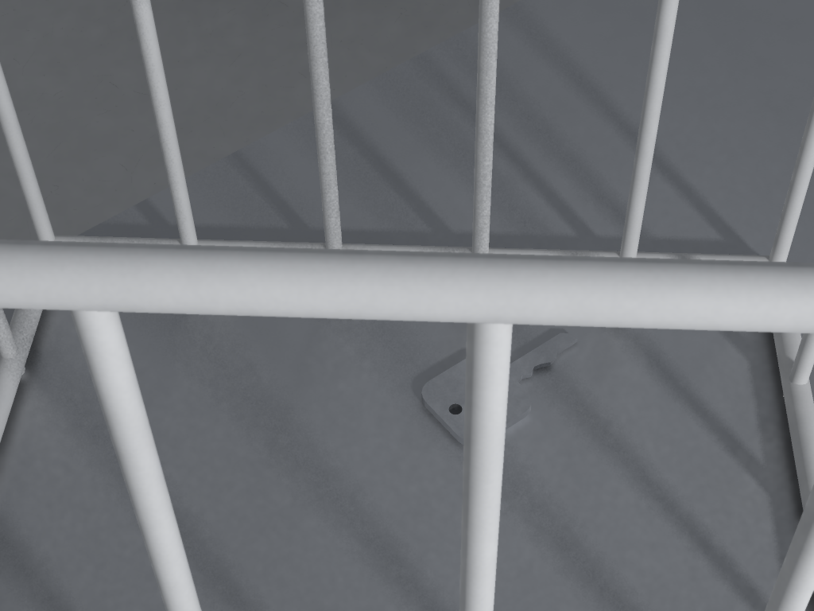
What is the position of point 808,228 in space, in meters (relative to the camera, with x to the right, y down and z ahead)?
(0.135, -0.026, 0.438)

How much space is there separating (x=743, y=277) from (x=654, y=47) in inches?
8.77

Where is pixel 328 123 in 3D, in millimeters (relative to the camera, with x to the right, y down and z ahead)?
(-23, -53, 381)

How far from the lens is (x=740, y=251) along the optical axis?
1.417 feet

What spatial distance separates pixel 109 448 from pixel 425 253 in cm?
25.6

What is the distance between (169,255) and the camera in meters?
0.15

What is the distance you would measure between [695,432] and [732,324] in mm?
245

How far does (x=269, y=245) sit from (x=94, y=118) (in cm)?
135.4

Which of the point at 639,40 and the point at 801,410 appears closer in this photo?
the point at 801,410

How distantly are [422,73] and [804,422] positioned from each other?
0.668ft

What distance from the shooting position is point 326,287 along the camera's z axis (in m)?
0.15

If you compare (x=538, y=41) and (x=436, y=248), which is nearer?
(x=436, y=248)

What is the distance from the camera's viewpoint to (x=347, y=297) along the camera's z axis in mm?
147

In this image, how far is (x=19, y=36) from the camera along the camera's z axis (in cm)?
182.8

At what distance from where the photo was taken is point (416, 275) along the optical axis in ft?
0.48

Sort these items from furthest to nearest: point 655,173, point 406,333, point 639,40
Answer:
point 639,40, point 655,173, point 406,333

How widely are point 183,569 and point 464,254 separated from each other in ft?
0.26

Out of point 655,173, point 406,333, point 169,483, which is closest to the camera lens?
point 169,483

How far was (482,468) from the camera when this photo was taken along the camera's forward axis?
17.2 centimetres

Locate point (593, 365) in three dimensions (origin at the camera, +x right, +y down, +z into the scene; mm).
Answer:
(57, 18, 401)

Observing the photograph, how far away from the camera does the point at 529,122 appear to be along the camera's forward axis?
477 millimetres

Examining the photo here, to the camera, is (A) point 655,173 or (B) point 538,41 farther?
(B) point 538,41

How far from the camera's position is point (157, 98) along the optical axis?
0.38 metres
